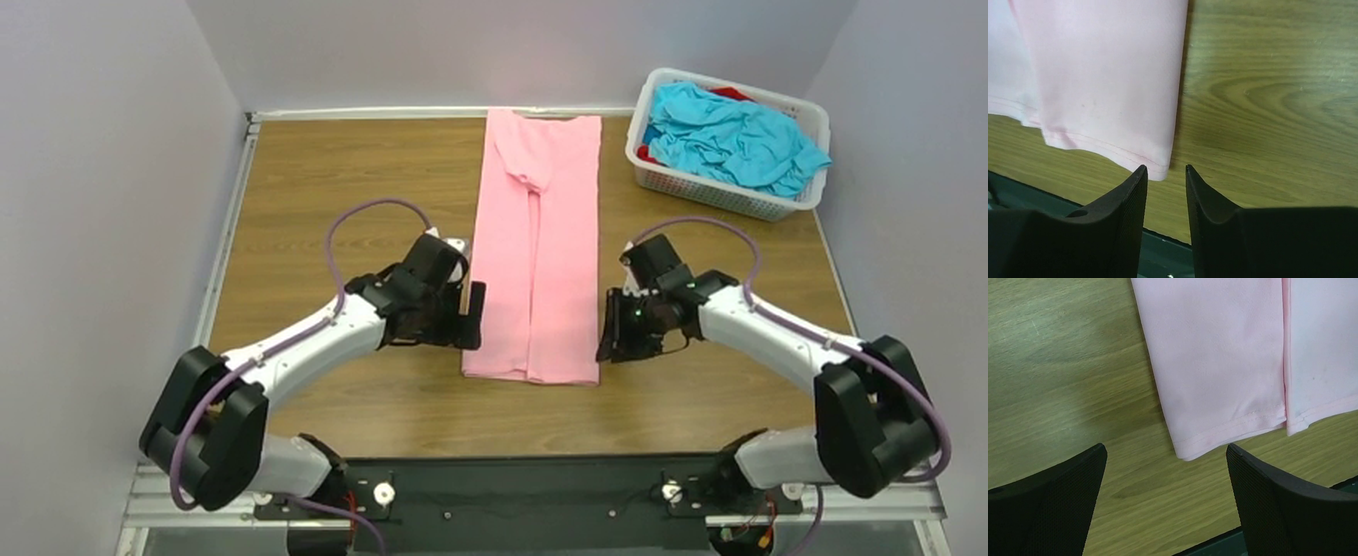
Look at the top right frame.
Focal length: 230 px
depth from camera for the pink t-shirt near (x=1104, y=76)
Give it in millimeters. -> 159 mm
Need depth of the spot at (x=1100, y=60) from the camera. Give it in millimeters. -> 152 mm
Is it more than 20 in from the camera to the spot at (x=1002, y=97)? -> no
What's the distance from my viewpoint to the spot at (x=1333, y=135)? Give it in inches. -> 5.0 in
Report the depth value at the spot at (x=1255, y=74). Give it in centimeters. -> 12.4 cm
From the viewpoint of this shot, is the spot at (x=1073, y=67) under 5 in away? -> no
